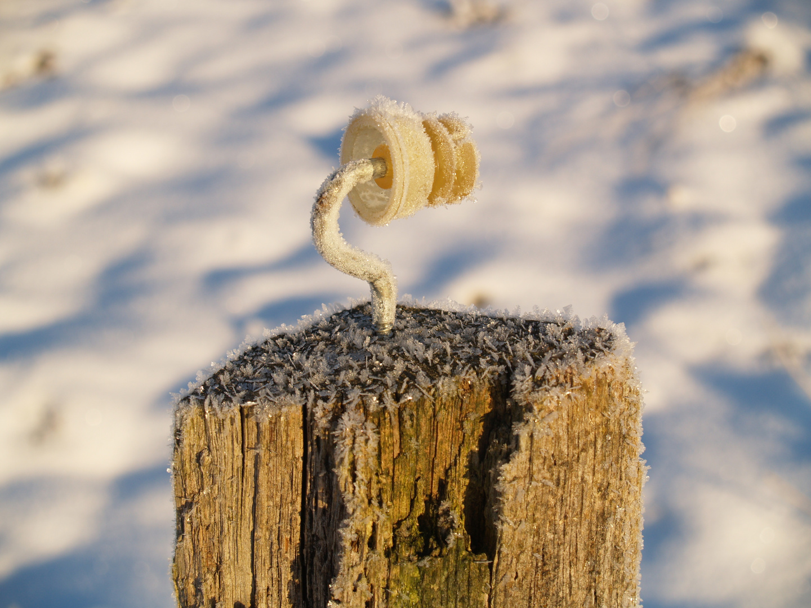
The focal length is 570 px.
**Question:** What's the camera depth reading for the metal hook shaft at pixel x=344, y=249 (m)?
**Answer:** 0.169 m.

